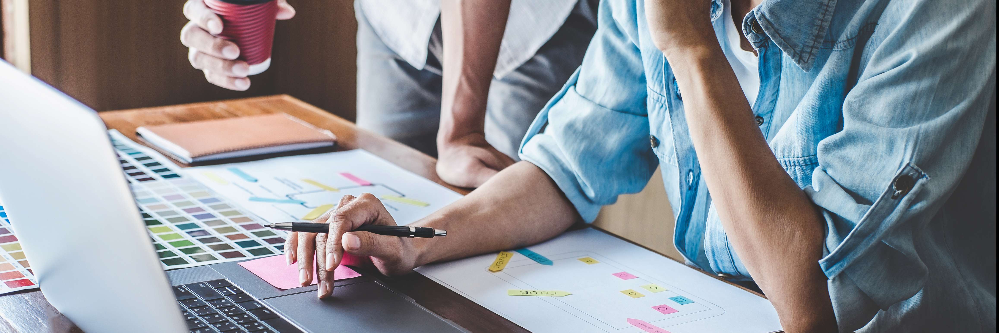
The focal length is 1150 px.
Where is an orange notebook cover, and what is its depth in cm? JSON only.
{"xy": [236, 137], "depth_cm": 117.8}
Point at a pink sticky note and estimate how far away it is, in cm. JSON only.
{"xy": [288, 272], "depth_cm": 85.3}
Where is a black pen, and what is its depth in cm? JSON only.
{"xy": [362, 228], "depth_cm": 86.2}
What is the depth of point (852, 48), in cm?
86.9
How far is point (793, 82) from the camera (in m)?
0.922
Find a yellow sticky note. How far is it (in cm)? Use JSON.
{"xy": [537, 292], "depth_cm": 84.6}
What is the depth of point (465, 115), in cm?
131.8
